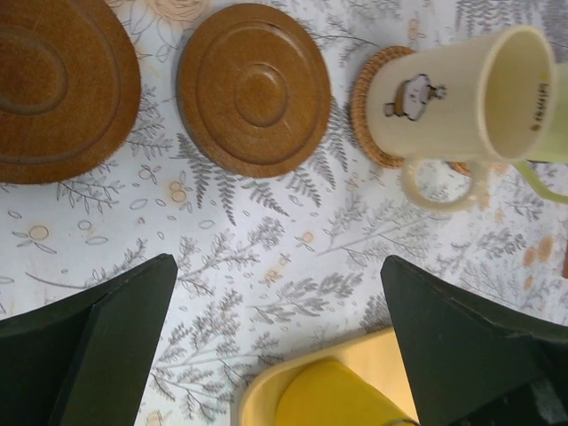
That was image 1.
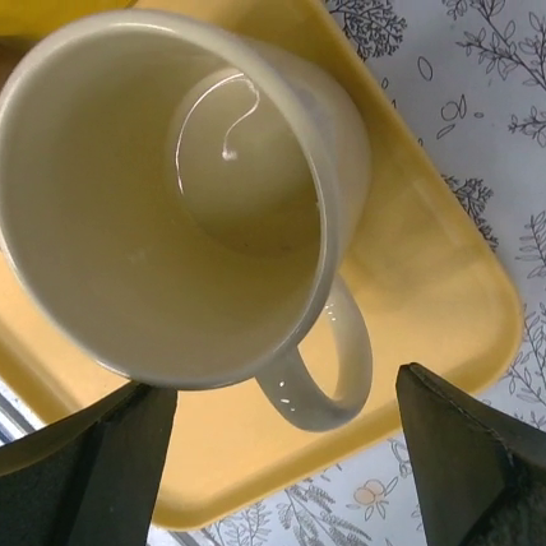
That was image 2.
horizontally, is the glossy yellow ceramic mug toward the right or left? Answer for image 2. Left
